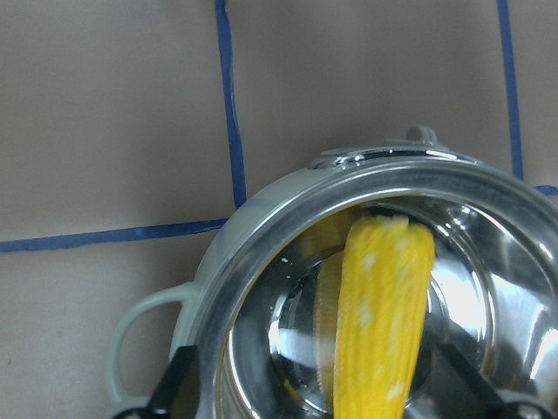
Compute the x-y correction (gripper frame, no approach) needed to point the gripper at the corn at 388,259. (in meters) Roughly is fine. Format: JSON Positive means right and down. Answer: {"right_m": 0.05, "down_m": -0.02}
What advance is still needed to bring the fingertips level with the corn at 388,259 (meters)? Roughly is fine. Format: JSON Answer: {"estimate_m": 0.07}
